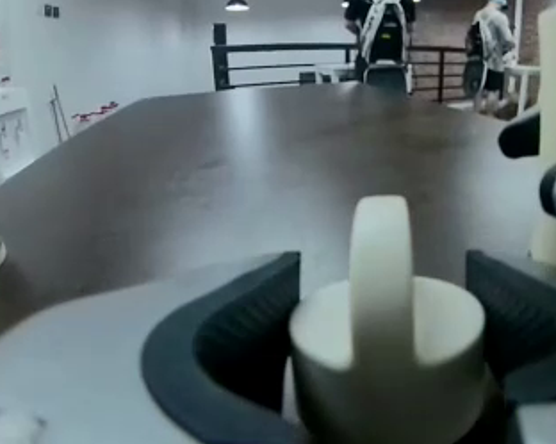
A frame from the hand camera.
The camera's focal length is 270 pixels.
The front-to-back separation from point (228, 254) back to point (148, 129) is 0.301 m.
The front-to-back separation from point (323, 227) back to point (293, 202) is 0.034 m.
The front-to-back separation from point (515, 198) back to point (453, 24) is 2.950 m.
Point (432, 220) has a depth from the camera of 0.173 m.
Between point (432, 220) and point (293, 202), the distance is 0.110 m.
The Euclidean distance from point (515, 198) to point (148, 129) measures 0.556 m.
